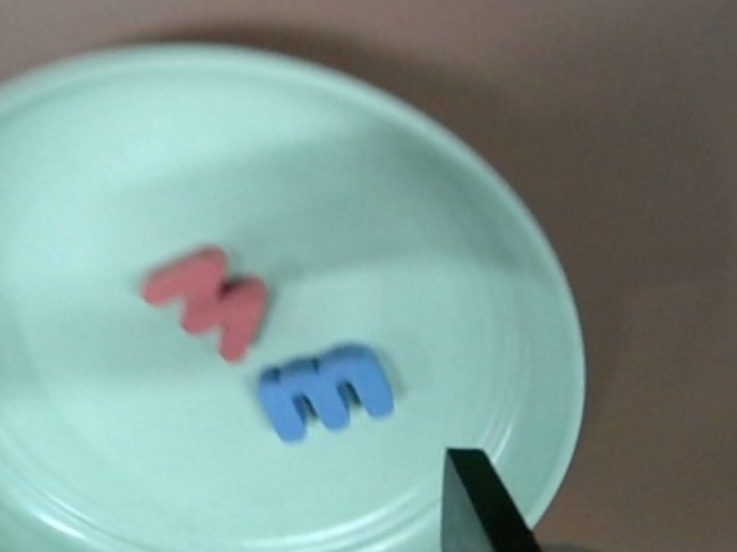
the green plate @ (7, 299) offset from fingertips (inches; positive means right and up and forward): (-2.6, 0.9, 3.0)
